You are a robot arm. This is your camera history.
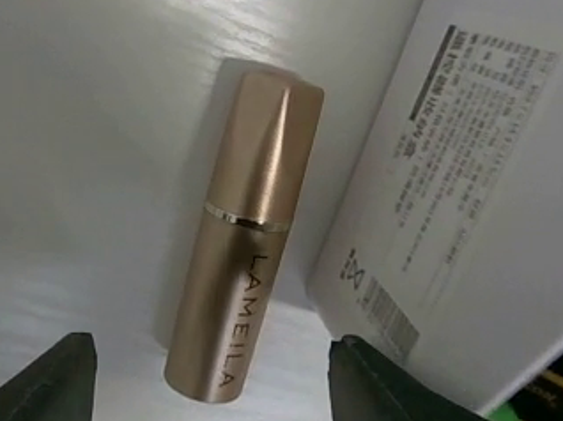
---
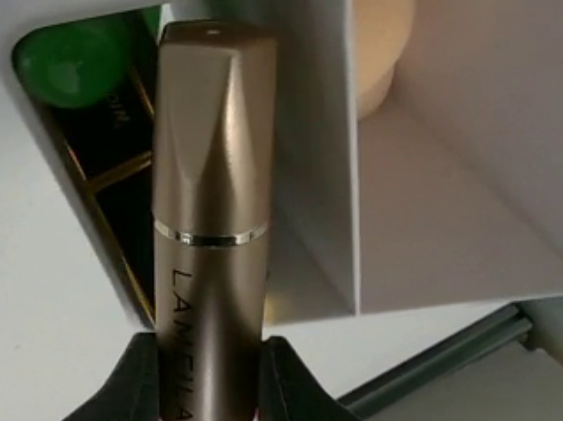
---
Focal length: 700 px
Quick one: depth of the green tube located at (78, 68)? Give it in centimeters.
10.8
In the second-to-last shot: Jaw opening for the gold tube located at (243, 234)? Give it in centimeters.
2.1
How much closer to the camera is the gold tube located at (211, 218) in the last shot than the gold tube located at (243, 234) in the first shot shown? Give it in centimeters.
4.8
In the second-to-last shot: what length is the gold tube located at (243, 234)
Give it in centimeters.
8.2
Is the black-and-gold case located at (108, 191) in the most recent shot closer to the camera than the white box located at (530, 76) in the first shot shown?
no
